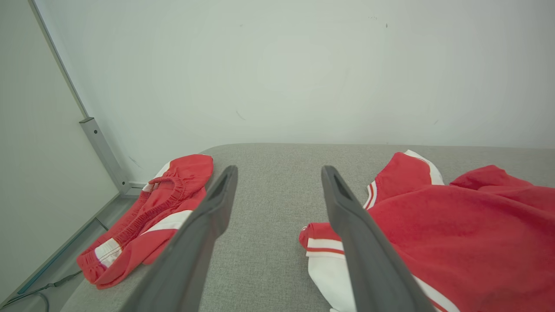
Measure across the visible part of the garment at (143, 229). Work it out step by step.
Real size: about 23.6 cm
Opposite edges: (93, 283), (211, 158)
Apparent size = sqrt((211 - 93)^2 + (283 - 158)^2) = 172 px
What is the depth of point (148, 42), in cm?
54.7
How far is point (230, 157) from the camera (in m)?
0.43
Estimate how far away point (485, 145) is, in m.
0.56
